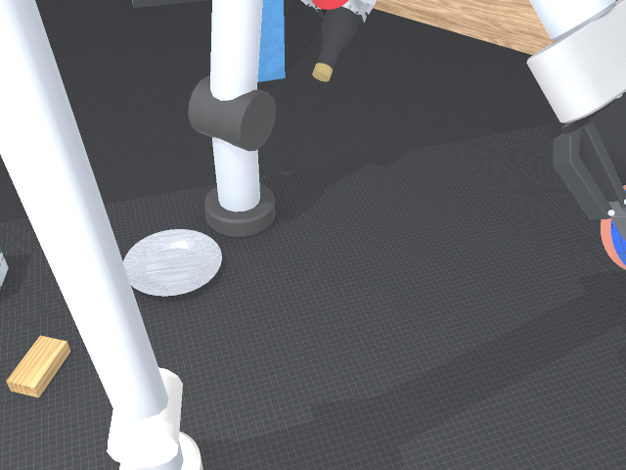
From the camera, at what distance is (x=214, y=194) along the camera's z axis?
99.7cm

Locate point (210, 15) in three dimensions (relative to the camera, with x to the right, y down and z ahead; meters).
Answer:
(-0.534, -1.147, 3.256)

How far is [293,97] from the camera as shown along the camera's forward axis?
2595mm

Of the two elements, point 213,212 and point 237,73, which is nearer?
point 237,73

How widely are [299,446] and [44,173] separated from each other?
448 mm

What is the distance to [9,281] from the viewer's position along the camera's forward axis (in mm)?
892

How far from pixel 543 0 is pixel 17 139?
37.1 cm

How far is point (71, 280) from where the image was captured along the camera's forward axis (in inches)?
17.28

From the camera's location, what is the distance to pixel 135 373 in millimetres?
517

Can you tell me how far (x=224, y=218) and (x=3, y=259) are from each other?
0.320 metres

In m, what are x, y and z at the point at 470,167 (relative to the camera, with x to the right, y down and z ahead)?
(0.285, -0.121, 1.124)

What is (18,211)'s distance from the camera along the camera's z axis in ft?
6.565

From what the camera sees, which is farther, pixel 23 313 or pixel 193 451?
pixel 23 313

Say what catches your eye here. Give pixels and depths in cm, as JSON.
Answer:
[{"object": "block", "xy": [38, 366], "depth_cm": 75.5}, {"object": "bottle", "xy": [335, 38], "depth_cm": 103.2}]

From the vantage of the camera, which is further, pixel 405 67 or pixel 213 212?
pixel 405 67

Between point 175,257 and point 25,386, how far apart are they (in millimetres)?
277

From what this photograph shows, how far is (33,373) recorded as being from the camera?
74.8cm

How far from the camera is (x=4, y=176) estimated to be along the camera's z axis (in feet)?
7.028
